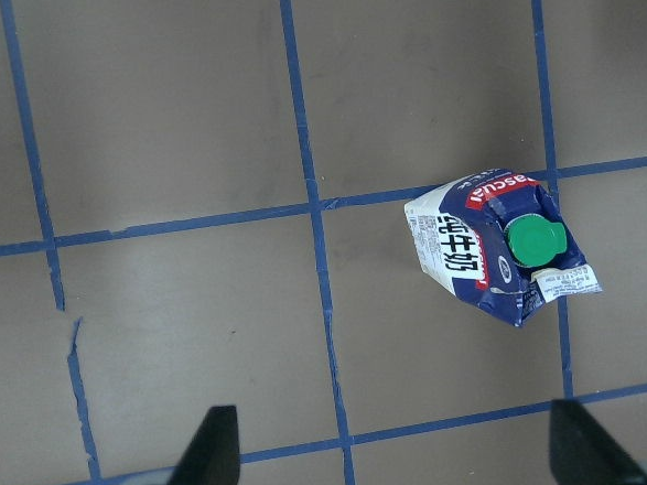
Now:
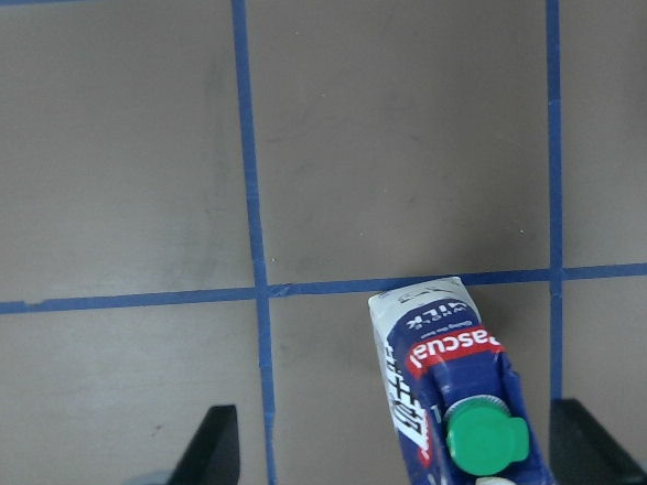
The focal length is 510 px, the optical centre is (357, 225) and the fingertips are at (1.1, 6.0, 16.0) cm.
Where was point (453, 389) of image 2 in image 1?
[507, 212]
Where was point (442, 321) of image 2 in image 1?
[487, 177]
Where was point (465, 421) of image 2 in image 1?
[520, 228]
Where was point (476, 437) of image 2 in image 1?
[529, 238]
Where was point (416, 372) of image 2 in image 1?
[477, 205]
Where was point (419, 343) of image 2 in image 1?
[475, 188]
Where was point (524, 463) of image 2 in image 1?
[565, 254]
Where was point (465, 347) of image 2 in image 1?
[511, 185]
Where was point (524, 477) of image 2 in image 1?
[566, 265]
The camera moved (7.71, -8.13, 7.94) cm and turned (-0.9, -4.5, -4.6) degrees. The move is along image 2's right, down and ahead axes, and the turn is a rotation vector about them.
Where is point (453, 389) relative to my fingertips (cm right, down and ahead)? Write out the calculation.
Match in image 1: (507, 212)
Lens distortion: small
Corrected for the turn = (507, 212) rotated by (0.9, 4.5, 4.6) degrees = (553, 218)
Parallax in y = 218 − 389 = -171 px
Pixels from centre = 218 − 225 = -7 px
Depth = (focal length × move down − pixels from centre × move ahead) ÷ parallax = (510 × (-8.13) − (-7) × 7.94) ÷ (-171) = (-4146.3 − (-55.58)) ÷ (-171) = -4090.72 ÷ (-171) = 23.9 cm
Right of the camera = (x − centre x) × depth ÷ focal length = (453 − 357) × 23.9 ÷ 510 = 4.5 cm
Down from the camera = (y − centre y) × depth ÷ focal length = (389 − 225) × 23.9 ÷ 510 = 7.7 cm
From the fingertips = (right, down, depth) − fingertips = (4.5, 7.7, 23.9) − (1.1, 6.0, 16.0) = (3.4, 1.7, 7.9) cm
Would the fingertips close on that exact spot? no
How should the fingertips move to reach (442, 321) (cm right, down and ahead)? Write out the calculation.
Match in image 1: (487, 177)
Lens distortion: small
Corrected for the turn = (487, 177) rotated by (0.9, 4.5, 4.6) degrees = (535, 180)
Parallax in y = 180 − 321 = -141 px
Pixels from centre = 180 − 225 = -45 px
Depth = (focal length × move down − pixels from centre × move ahead) ÷ parallax = (510 × (-8.13) − (-45) × 7.94) ÷ (-141) = (-4146.3 − (-357.3)) ÷ (-141) = -3789 ÷ (-141) = 26.9 cm
Right of the camera = (x − centre x) × depth ÷ focal length = (442 − 357) × 26.9 ÷ 510 = 4.5 cm
Down from the camera = (y − centre y) × depth ÷ focal length = (321 − 225) × 26.9 ÷ 510 = 5.1 cm
From the fingertips = (right, down, depth) − fingertips = (4.5, 5.1, 26.9) − (1.1, 6.0, 16.0) = (3.4, -0.9, 10.9) cm
Would the fingertips close on that exact spot? no
